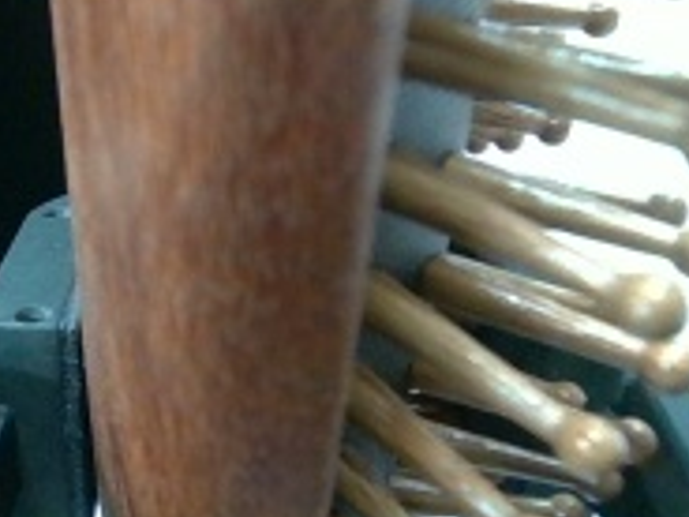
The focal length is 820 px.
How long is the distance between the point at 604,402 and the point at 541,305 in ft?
0.058

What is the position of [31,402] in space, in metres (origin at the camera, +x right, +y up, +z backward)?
(-0.031, -0.015, -0.078)

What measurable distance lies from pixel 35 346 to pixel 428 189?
0.133ft

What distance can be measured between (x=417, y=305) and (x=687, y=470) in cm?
2.6

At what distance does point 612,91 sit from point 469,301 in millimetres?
22

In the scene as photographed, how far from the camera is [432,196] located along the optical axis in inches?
2.55

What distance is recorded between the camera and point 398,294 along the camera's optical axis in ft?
0.225

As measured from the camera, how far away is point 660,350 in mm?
66

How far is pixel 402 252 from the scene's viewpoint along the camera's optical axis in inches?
2.79

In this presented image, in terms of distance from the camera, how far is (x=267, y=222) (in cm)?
5.0

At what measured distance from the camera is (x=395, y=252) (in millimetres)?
71

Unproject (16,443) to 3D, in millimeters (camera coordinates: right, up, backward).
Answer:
(-33, -19, -78)

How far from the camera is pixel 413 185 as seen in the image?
65mm

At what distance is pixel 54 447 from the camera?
80mm

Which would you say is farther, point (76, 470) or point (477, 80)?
point (76, 470)

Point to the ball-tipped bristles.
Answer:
(544, 290)
